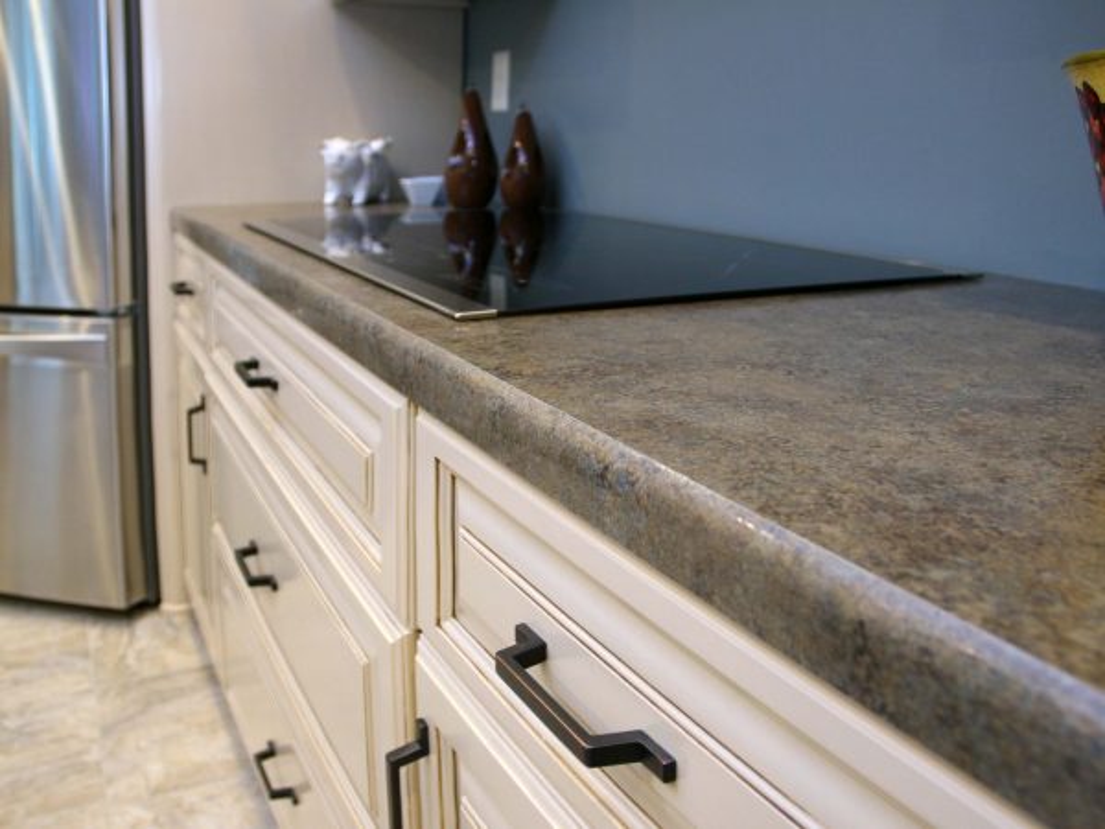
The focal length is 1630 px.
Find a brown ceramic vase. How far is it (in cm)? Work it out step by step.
Pixel: (472, 159)
Edges: (470, 209), (472, 89)
Apparent size = √((472 − 470)² + (209 − 89)²) = 120 px
Actual size ≈ 21.5 cm
Distance from the camera = focal length × actual size ÷ apparent size = 1630 × 21.5 ÷ 120 = 292.0 cm
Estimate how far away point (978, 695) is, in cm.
109.9
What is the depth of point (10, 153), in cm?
288.0
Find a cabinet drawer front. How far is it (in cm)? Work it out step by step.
Pixel: (297, 612)
Edges: (212, 420), (371, 800)
Apparent size = √((371 − 212)² + (800 − 420)²) = 412 px
Actual size ≈ 50.8 cm
Distance from the camera = focal length × actual size ÷ apparent size = 1630 × 50.8 ÷ 412 = 201.0 cm
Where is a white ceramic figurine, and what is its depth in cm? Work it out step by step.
Pixel: (341, 168)
Edges: (337, 203), (345, 139)
Apparent size = √((345 − 337)² + (203 − 139)²) = 64 px
Actual size ≈ 11.9 cm
Distance from the camera = focal length × actual size ÷ apparent size = 1630 × 11.9 ÷ 64 = 303.1 cm
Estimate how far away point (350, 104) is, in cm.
309.5
